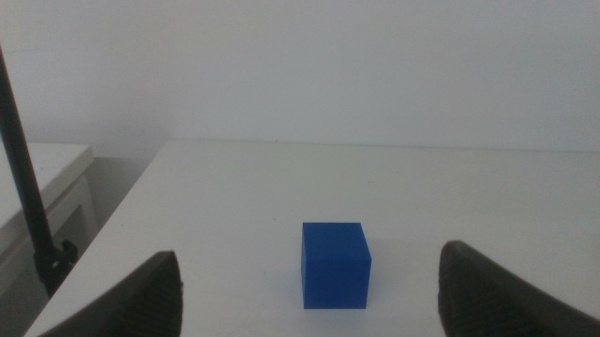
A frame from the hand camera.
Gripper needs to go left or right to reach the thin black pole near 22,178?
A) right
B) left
B
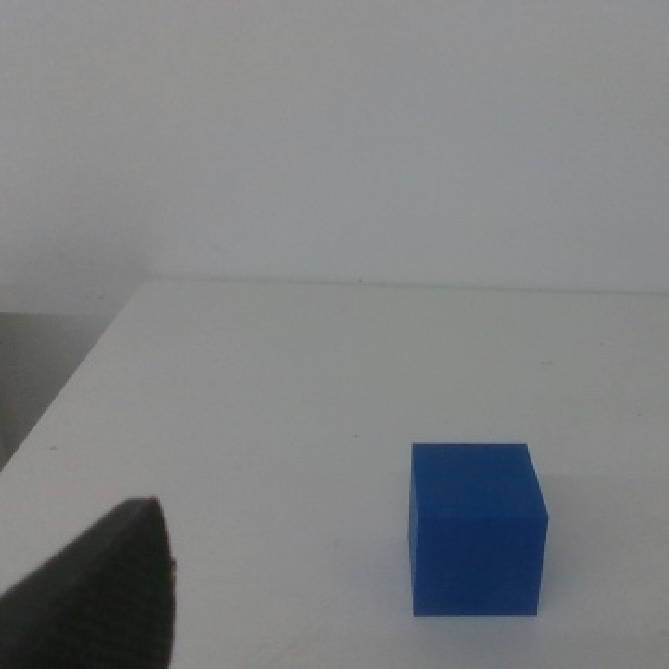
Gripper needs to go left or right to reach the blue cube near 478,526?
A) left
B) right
B
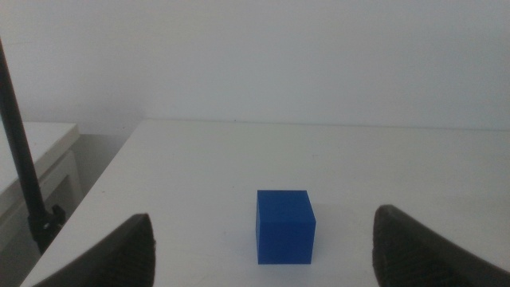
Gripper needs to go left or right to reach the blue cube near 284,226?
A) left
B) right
B
